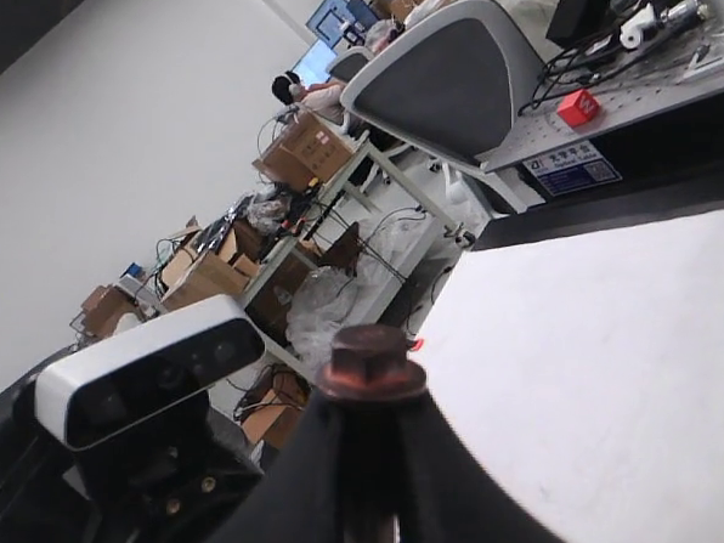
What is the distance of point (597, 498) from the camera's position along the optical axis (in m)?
0.415

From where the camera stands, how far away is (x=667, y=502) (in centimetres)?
37.4

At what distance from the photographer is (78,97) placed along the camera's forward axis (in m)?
3.365

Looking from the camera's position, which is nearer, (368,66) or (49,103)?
(368,66)

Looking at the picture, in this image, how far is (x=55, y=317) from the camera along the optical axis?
3320 millimetres

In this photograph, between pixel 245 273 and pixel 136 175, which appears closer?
pixel 245 273

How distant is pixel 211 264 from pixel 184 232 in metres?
0.619

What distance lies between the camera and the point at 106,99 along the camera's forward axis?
3408 millimetres

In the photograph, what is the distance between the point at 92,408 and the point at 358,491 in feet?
0.397

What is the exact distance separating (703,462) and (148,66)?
3685 millimetres

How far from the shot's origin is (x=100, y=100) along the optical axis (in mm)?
3399

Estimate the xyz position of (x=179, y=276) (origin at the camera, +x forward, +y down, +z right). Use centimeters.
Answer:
(232.0, 1.8, -70.8)

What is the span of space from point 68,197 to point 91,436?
3.541 m

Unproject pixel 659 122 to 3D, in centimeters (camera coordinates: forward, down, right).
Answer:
(61.6, -15.5, 30.8)

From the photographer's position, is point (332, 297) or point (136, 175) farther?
point (136, 175)

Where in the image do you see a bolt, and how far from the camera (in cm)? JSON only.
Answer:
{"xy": [372, 357], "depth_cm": 10.1}

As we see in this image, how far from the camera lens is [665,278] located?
51.6 cm

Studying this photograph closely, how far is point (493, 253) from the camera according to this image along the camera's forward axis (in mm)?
782
